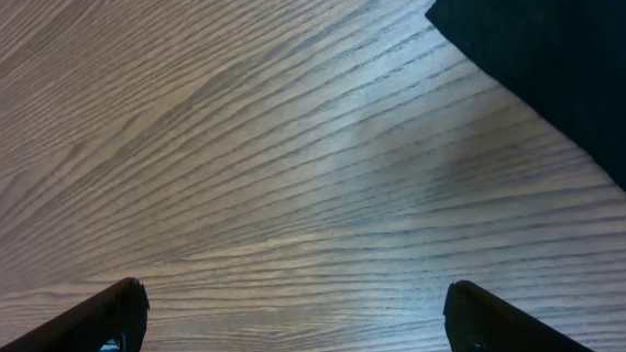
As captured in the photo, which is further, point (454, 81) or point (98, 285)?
point (98, 285)

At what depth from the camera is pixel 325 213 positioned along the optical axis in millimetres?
236

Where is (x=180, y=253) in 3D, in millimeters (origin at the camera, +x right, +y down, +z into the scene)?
(-109, 64, 289)

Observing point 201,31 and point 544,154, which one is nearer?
point 544,154

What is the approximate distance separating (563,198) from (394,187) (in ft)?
0.278

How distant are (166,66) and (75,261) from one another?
0.751 ft

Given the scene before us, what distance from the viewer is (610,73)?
165 mm

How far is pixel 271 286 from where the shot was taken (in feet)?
0.873

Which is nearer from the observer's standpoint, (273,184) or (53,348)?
(53,348)

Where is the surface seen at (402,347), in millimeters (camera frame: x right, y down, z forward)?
(59, 114, 243)

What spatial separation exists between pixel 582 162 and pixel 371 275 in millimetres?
131

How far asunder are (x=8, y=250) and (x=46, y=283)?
0.062 metres

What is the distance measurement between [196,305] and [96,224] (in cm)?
12.0

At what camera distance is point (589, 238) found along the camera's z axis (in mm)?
189

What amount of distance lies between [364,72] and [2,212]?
0.408 meters

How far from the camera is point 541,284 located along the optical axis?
7.98 inches

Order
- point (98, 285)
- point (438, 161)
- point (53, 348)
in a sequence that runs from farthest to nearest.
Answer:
point (98, 285)
point (438, 161)
point (53, 348)

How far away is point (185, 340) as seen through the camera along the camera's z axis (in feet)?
1.034

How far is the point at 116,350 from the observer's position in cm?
8.0

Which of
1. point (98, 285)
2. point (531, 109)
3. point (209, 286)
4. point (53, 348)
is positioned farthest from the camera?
point (98, 285)

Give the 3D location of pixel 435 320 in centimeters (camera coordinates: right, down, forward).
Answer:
(7.7, 9.1, 23.0)

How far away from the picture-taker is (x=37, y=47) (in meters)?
0.283

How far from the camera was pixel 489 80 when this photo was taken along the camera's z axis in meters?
0.184
